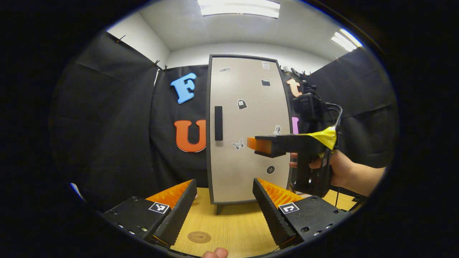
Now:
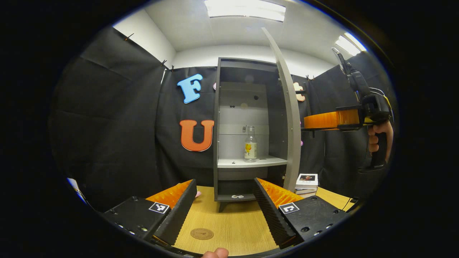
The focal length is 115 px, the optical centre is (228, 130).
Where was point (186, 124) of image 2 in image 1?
[181, 125]
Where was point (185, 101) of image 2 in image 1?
[179, 101]
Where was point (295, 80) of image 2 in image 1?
[291, 76]
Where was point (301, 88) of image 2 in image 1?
[298, 84]
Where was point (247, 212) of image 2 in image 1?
[245, 214]
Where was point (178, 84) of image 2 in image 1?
[172, 83]
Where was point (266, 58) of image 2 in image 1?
[259, 55]
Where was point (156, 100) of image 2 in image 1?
[150, 102]
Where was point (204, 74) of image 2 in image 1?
[197, 73]
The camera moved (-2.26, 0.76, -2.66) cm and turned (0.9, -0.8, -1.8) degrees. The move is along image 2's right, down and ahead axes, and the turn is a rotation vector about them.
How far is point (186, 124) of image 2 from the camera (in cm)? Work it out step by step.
Match in image 1: (181, 125)
Lens distortion: small
Without the rotation = (181, 125) rotated by (-0.9, 0.8, 1.8) degrees = (183, 125)
Disparity in x = 183 − 186 = -3 px, too small to triangulate
Depth by eye ≈ 85.7 cm
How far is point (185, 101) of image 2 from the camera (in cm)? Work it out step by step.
Match in image 1: (179, 101)
Lens distortion: too large to triangulate
Depth by eye ≈ 88.8 cm
